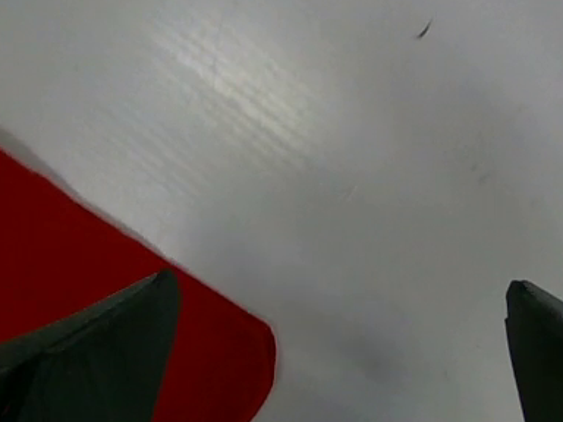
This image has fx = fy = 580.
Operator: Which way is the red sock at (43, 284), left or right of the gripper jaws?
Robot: left
